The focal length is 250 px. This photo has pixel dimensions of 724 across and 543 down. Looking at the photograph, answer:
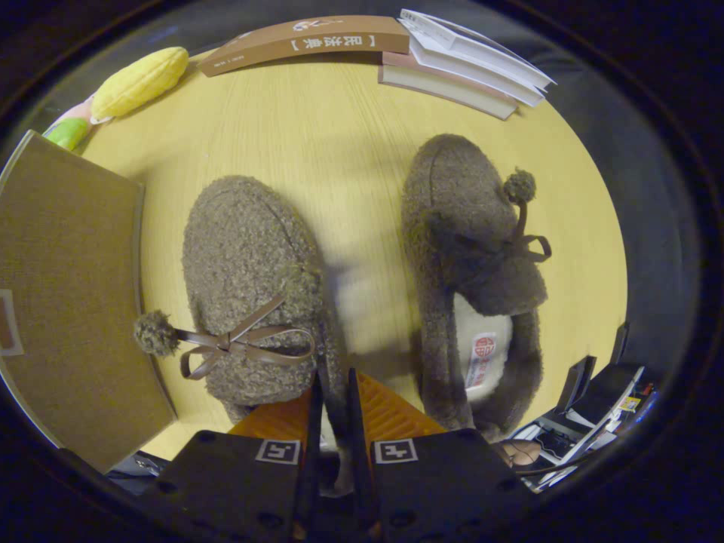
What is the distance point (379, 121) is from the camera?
0.639 ft

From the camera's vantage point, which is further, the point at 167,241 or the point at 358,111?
the point at 358,111

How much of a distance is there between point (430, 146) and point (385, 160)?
0.06 meters

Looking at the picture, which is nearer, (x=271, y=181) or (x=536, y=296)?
(x=536, y=296)

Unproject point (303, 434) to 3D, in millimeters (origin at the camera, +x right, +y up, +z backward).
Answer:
(-21, -70, -72)

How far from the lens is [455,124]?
0.680 feet

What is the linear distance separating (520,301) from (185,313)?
0.729ft

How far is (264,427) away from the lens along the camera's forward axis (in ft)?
0.24

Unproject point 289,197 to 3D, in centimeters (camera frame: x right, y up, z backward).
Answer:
(-5.5, 6.6, -17.8)

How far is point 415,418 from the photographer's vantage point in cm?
8.4

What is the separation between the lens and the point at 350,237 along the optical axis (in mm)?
181

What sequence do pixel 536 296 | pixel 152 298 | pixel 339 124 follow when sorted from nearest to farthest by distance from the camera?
1. pixel 536 296
2. pixel 152 298
3. pixel 339 124

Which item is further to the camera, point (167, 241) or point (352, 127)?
point (352, 127)

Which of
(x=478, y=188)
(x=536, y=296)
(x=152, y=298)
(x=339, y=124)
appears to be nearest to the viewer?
(x=536, y=296)

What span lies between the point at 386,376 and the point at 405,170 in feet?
0.63

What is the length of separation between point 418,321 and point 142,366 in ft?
0.76

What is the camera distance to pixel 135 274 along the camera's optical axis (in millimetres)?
145

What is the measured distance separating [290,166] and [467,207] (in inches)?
5.56

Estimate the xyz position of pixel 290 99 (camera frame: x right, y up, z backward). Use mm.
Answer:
(-67, 204, -185)

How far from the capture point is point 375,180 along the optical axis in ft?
0.61

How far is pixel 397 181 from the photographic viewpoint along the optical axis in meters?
0.19

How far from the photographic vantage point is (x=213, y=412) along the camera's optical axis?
15.2 centimetres

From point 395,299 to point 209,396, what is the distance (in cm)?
18.2
